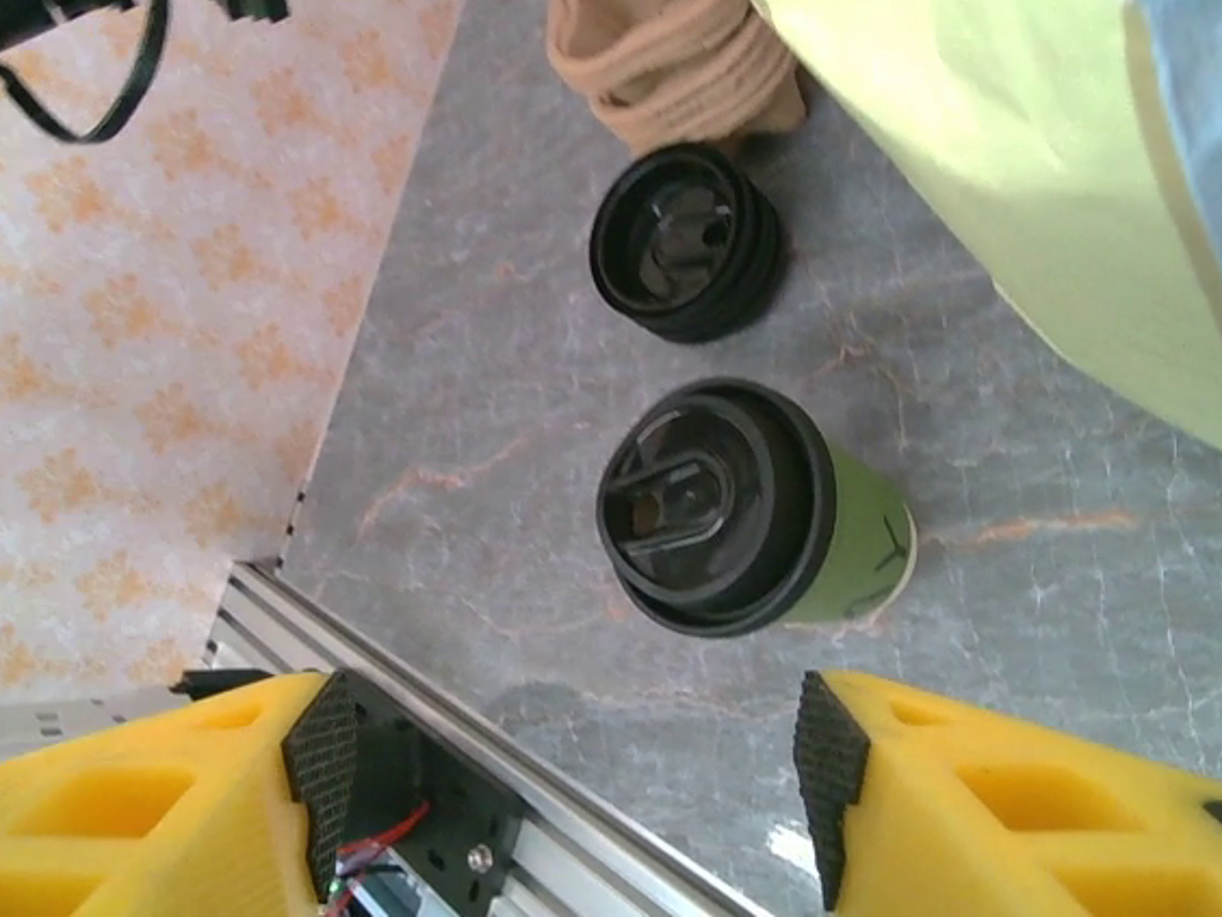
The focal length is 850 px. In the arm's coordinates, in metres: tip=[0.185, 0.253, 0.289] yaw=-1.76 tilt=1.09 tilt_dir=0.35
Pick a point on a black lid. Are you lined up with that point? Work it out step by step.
Black lid: pixel (718, 493)
Going straight down, the gripper lands at: (1160, 736)
Gap right in the picture ≈ -0.083 m
Gap up in the picture ≈ 0.074 m
Picture right, in the arm's axes = (cos(yaw), sin(yaw)) = (cos(-1.76), sin(-1.76)) = (-0.188, -0.982)
Picture up, in the arm's axes = (-sin(yaw), cos(yaw)) = (0.982, -0.188)
Move = gap right × picture right + gap up × picture up = -0.083 × (-0.188, -0.982) + 0.074 × (0.982, -0.188) = (0.088, 0.068) m
New position = tip + move = (0.185, 0.253) + (0.088, 0.068) = (0.273, 0.321) m
Length of the move = √(0.088² + 0.068²) = 0.111 m
Lined up (within 0.02 m)? 0.111 ≥ 0.02, so no
